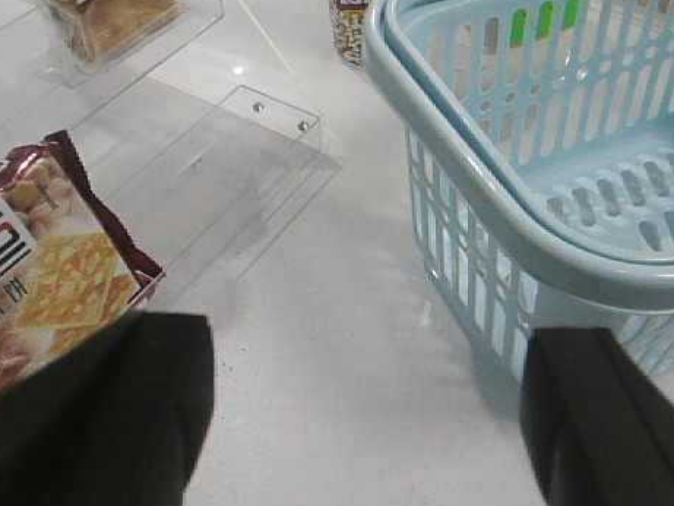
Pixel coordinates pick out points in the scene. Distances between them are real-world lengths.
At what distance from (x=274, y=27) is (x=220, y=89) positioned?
0.100m

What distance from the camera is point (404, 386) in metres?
0.437

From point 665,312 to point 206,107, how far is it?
0.439 meters

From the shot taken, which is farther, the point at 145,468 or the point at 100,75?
the point at 100,75

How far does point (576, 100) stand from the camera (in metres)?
0.486

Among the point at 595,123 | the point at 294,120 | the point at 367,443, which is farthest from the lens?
the point at 294,120

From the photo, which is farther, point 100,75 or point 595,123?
point 595,123

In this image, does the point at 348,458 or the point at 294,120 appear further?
the point at 294,120

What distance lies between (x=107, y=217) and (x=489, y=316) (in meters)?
0.230

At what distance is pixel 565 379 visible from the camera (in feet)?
0.314

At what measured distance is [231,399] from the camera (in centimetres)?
43.7

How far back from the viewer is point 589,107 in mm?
492

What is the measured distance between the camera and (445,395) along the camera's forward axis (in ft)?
1.419

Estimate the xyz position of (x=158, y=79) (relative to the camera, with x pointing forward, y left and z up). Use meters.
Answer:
(0.633, 0.157, 0.153)

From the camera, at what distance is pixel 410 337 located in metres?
0.458

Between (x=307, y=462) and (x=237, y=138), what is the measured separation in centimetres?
27.7

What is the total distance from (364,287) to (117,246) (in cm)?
15.8

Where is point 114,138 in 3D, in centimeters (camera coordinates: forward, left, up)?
(58.6, 17.9, 9.3)

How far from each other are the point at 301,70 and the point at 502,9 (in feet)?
0.864

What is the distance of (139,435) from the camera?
8.8 cm

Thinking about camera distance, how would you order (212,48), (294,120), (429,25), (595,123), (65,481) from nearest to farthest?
(65,481)
(429,25)
(595,123)
(294,120)
(212,48)

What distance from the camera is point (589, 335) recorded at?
107 mm

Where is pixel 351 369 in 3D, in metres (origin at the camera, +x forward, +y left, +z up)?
(0.446, -0.009, -0.071)
